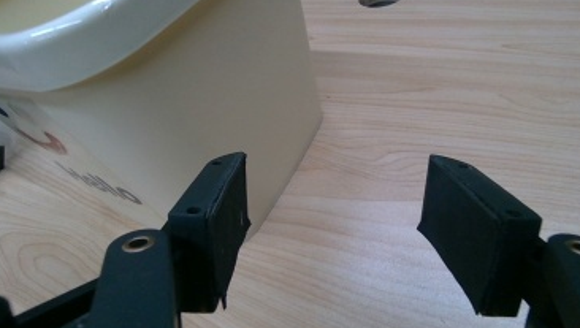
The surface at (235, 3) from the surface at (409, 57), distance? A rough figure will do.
~19 cm
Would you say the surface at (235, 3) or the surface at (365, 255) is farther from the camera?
the surface at (365, 255)
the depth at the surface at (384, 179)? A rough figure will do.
Somewhere near 22 cm.
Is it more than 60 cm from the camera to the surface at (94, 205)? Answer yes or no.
no
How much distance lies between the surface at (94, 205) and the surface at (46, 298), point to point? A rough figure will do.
Roughly 7 cm in a straight line.
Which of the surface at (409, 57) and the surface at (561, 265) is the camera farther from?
It would be the surface at (409, 57).
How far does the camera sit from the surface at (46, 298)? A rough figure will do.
Roughly 23 cm.
